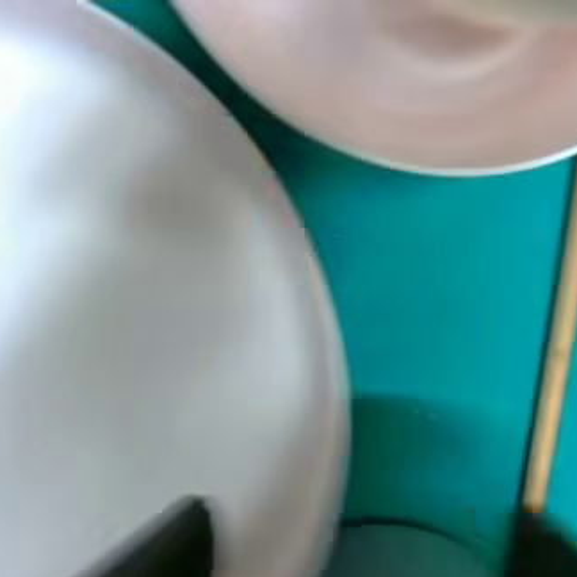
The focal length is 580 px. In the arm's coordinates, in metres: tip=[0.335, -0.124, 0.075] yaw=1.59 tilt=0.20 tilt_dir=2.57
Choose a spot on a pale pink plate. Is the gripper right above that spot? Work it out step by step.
Pale pink plate: at (442, 95)
Going straight down, the gripper lands at: (331, 361)
Gap right in the image ≈ 0.028 m
Gap up in the image ≈ 0.073 m
Image right, in the arm's axes = (cos(yaw), sin(yaw)) = (cos(1.59), sin(1.59)) = (-0.019, 1.000)
Image up, in the arm's axes = (-sin(yaw), cos(yaw)) = (-1.000, -0.019)
Move = gap right * image right + gap up * image up = 0.028 * (-0.019, 1.000) + 0.073 * (-1.000, -0.019) = (-0.074, 0.027) m
Target = tip + move = (0.335, -0.124) + (-0.074, 0.027) = (0.261, -0.097) m
Length of the move = sqrt((-0.074)^2 + 0.027^2) = 0.079 m
Lined up (within 0.02 m)? 0.079 >= 0.02, so no
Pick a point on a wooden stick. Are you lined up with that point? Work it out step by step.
Wooden stick: at (549, 394)
Going straight down, the gripper lands at: (331, 361)
Gap right in the image ≈ 0.070 m
Gap up in the image ≈ -0.015 m
Image right, in the arm's axes = (cos(yaw), sin(yaw)) = (cos(1.59), sin(1.59)) = (-0.019, 1.000)
Image up, in the arm's axes = (-sin(yaw), cos(yaw)) = (-1.000, -0.019)
Move = gap right * image right + gap up * image up = 0.070 * (-0.019, 1.000) + (-0.015) * (-1.000, -0.019) = (0.014, 0.070) m
Target = tip + move = (0.335, -0.124) + (0.014, 0.070) = (0.349, -0.054) m
Length of the move = sqrt(0.014^2 + 0.070^2) = 0.071 m
Lined up (within 0.02 m)? 0.071 >= 0.02, so no
